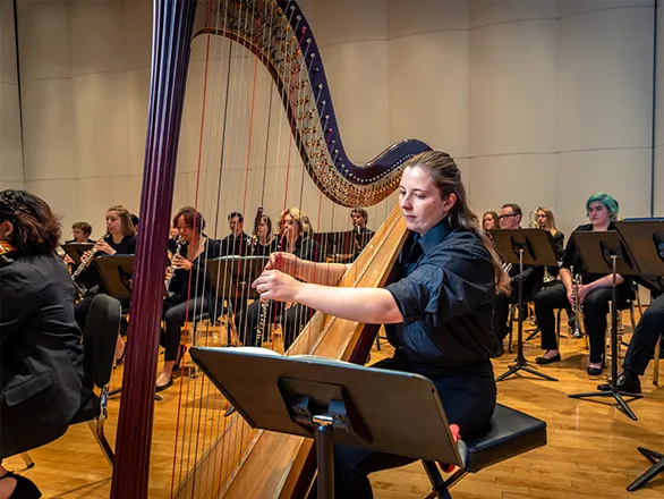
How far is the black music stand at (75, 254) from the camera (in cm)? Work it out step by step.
Edges: (60, 246), (93, 246)
Physical span ≈ 28.5 cm
Apparent span = 93 − 60 = 33 px
Focal length ≈ 560 px
Distance from the camera = focal length × physical span ÷ apparent span = 560 × 28.5 ÷ 33 = 483.6 cm
